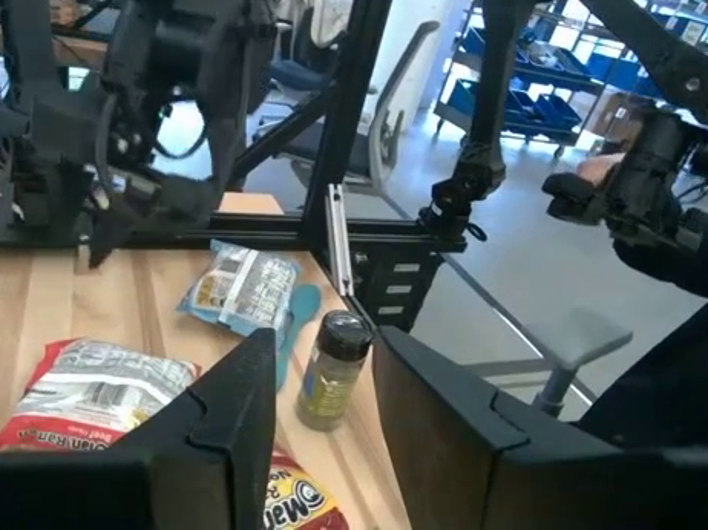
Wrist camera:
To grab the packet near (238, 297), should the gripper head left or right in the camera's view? left
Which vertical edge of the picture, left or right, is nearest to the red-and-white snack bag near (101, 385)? left
